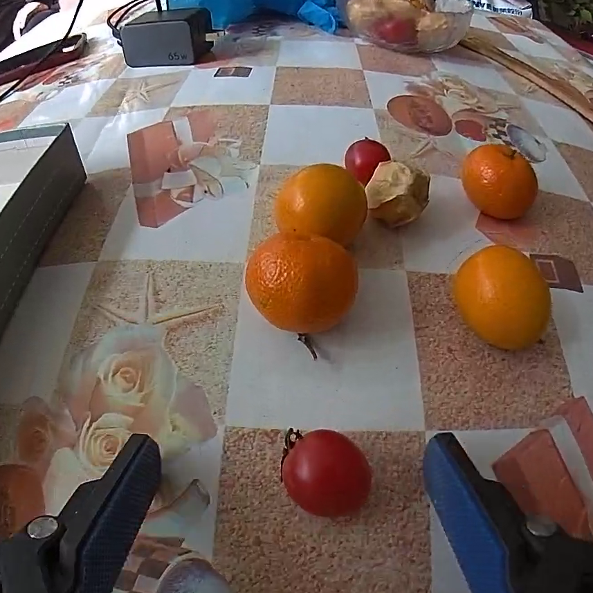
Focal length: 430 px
Side to side, the width of the small red fruit at 326,470 is about 2.3 cm.
Of the power adapter and the small red fruit at 326,470, nearest the camera position is the small red fruit.
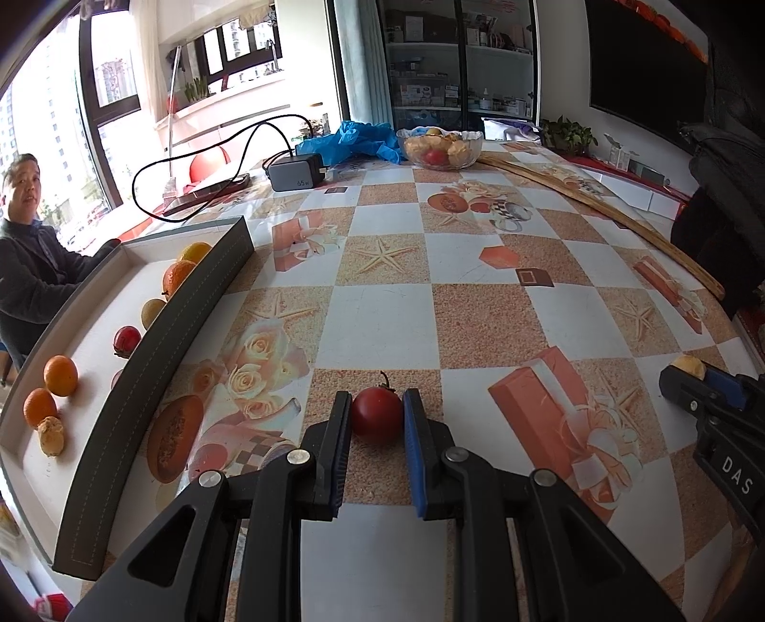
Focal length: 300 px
Side to side, the width of the small red tomato at 376,409 is about 2.1 cm.
Of the small red tomato at 376,409 and the blue plastic bag, nearest the camera position is the small red tomato.
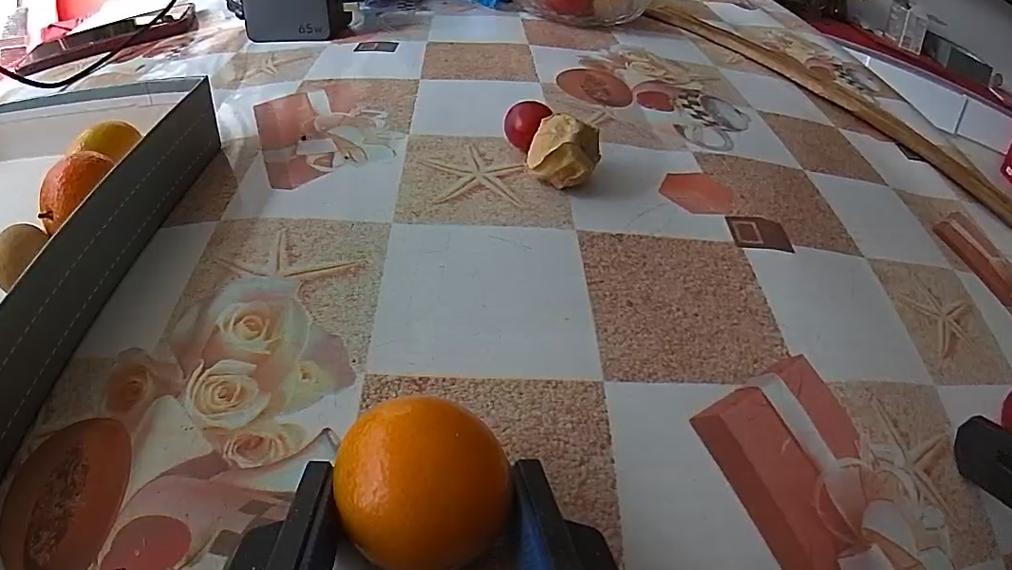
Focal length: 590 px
Side to side, the width of the orange at 421,472 is about 3.2 cm.
Of the tan fruit at 15,249 and the orange at 421,472, nearest the camera position is the orange.
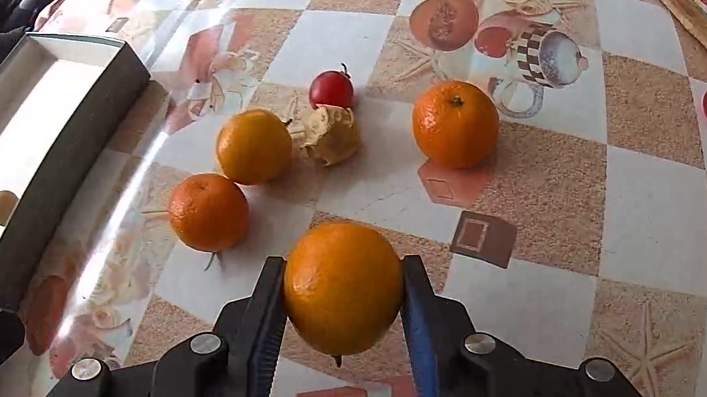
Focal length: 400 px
Side to side, the width of the yellow-brown round fruit at 254,143 is about 3.4 cm.
Of the yellow-brown round fruit at 254,143 and the orange at 345,290, nearest the camera position is the orange.
